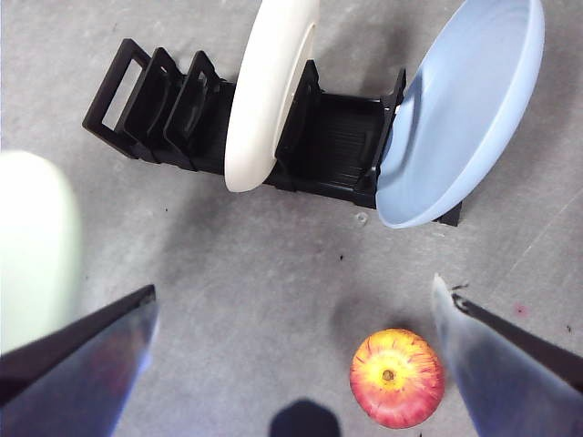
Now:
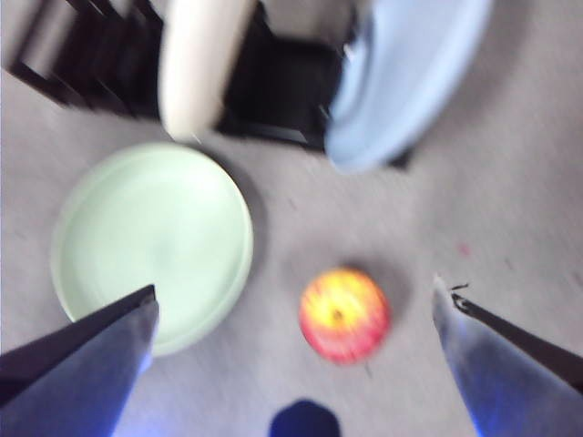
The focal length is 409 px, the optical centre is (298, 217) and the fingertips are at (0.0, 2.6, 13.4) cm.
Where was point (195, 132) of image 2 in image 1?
[250, 184]
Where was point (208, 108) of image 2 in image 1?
[264, 165]
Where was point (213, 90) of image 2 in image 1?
[270, 148]
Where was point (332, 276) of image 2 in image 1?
[382, 334]
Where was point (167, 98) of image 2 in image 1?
[227, 152]
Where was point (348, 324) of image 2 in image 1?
[399, 385]
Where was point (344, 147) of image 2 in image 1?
[393, 201]
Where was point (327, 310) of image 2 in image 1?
[377, 369]
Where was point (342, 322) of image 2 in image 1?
[393, 382]
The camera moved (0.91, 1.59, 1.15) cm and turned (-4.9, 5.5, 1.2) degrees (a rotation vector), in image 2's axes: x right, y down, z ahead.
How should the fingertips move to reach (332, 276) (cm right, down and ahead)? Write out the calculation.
Same point in image 1: (382, 334)
Lens distortion: small
Corrected for the turn = (382, 334) rotated by (4.9, -5.5, -1.2) degrees = (342, 294)
Disparity in y = 294 - 276 = 18 px
Pixels from centre = 294 - 217 = 77 px
Depth = (focal length * move down - pixels from centre * move ahead) / disparity = (409 * 1.59 - 77 * 1.15) / 18 = (650.31 - 88.55) / 18 = 561.76 / 18 = 31.2 cm
Right of the camera = (x - centre x) * depth / focal length = (332 - 298) * 31.2 / 409 = 2.6 cm
Down from the camera = (y - centre y) * depth / focal length = (276 - 217) * 31.2 / 409 = 4.5 cm
Offset = (right, down, depth) - fingertips = (2.6, 4.5, 31.2) - (0.0, 2.6, 13.4) = (2.6, 1.9, 17.8) cm
Between the fingers? no
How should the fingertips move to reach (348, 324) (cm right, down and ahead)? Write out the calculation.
Same point in image 1: (399, 385)
Lens distortion: small
Corrected for the turn = (399, 385) rotated by (4.9, -5.5, -1.2) degrees = (359, 341)
Disparity in y = 341 - 324 = 17 px
Pixels from centre = 341 - 217 = 124 px
Depth = (focal length * move down - pixels from centre * move ahead) / disparity = (409 * 1.59 - 124 * 1.15) / 17 = (650.31 - 142.6) / 17 = 507.71 / 17 = 29.9 cm
Right of the camera = (x - centre x) * depth / focal length = (348 - 298) * 29.9 / 409 = 3.7 cm
Down from the camera = (y - centre y) * depth / focal length = (324 - 217) * 29.9 / 409 = 7.8 cm
Offset = (right, down, depth) - fingertips = (3.7, 7.8, 29.9) - (0.0, 2.6, 13.4) = (3.7, 5.2, 16.5) cm
Between the fingers? no
